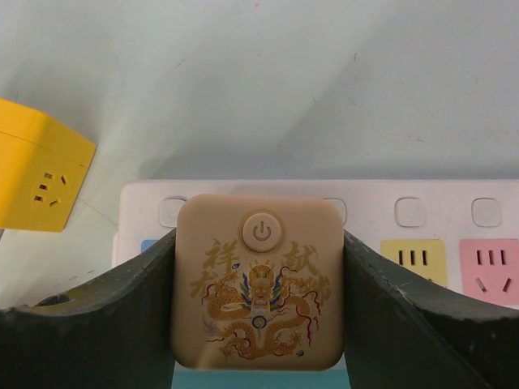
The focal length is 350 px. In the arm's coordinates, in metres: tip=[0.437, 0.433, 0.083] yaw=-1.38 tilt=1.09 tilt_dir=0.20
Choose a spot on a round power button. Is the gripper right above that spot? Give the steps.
Round power button: at (260, 227)
Spot straight below the gripper: (258, 235)
Offset right in the image ≈ 0.002 m
Offset up in the image ≈ 0.000 m
Image right, in the arm's axes = (cos(yaw), sin(yaw)) = (cos(-1.38), sin(-1.38)) = (0.190, -0.982)
Image up, in the arm's axes = (-sin(yaw), cos(yaw)) = (0.982, 0.190)
Move = offset right * image right + offset up * image up = 0.002 * (0.190, -0.982) + 0.000 * (0.982, 0.190) = (0.000, -0.002) m
Goal = tip + move = (0.437, 0.433) + (0.000, -0.002) = (0.437, 0.431) m
Distance to move = sqrt(0.000^2 + (-0.002)^2) = 0.002 m
Lined up (within 0.02 m)? 0.002 < 0.02, so yes
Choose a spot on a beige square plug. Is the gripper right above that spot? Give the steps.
Beige square plug: at (258, 307)
Spot straight below the gripper: (258, 235)
Offset right in the image ≈ 0.001 m
Offset up in the image ≈ -0.026 m
Image right, in the arm's axes = (cos(yaw), sin(yaw)) = (cos(-1.38), sin(-1.38)) = (0.190, -0.982)
Image up, in the arm's axes = (-sin(yaw), cos(yaw)) = (0.982, 0.190)
Move = offset right * image right + offset up * image up = 0.001 * (0.190, -0.982) + (-0.026) * (0.982, 0.190) = (-0.025, -0.006) m
Goal = tip + move = (0.437, 0.433) + (-0.025, -0.006) = (0.412, 0.427) m
Distance to move = sqrt((-0.025)^2 + (-0.006)^2) = 0.026 m
Lined up (within 0.02 m)? 0.026 >= 0.02, so no
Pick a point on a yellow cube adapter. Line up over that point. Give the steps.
Yellow cube adapter: at (2, 160)
Spot straight below the gripper: (258, 235)
Offset right in the image ≈ -0.119 m
Offset up in the image ≈ 0.034 m
Image right, in the arm's axes = (cos(yaw), sin(yaw)) = (cos(-1.38), sin(-1.38)) = (0.190, -0.982)
Image up, in the arm's axes = (-sin(yaw), cos(yaw)) = (0.982, 0.190)
Move = offset right * image right + offset up * image up = -0.119 * (0.190, -0.982) + 0.034 * (0.982, 0.190) = (0.011, 0.123) m
Goal = tip + move = (0.437, 0.433) + (0.011, 0.123) = (0.448, 0.556) m
Distance to move = sqrt(0.011^2 + 0.123^2) = 0.123 m
Lined up before moving (within 0.02 m)? 0.123 >= 0.02, so no
